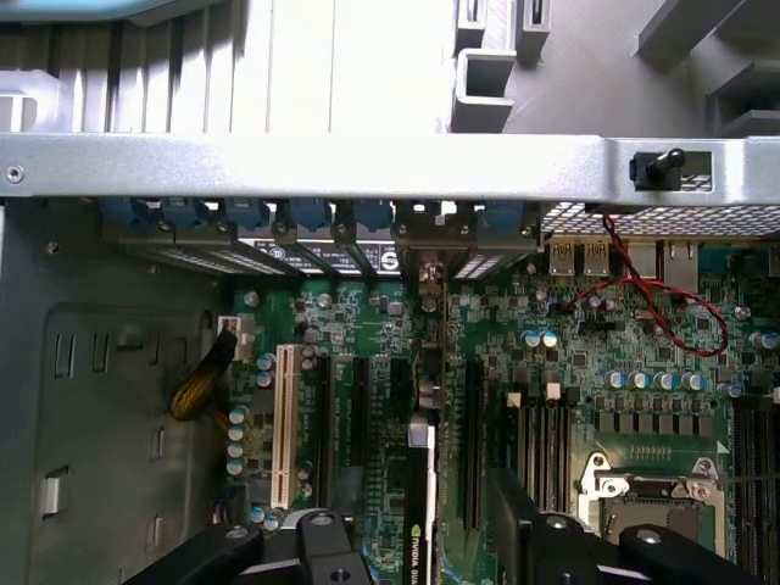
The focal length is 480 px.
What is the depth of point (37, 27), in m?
0.311
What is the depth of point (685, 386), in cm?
25.6
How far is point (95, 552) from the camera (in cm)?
16.9
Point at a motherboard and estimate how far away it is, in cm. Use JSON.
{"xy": [624, 429], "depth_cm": 25.2}
